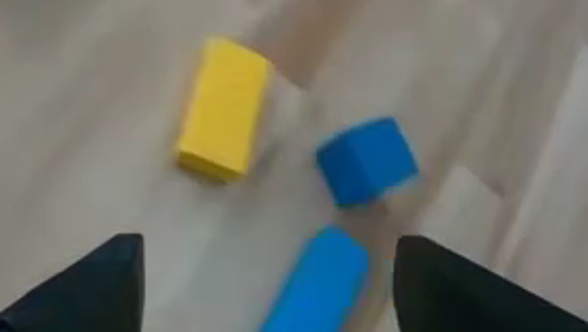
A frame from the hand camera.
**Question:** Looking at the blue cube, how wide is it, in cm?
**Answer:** Roughly 4cm

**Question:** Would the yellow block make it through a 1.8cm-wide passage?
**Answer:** No

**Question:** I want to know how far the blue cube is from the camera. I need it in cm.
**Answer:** Roughly 31cm

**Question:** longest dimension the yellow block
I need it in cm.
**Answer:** Roughly 7cm

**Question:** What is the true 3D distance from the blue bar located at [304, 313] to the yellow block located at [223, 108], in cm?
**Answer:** Roughly 9cm

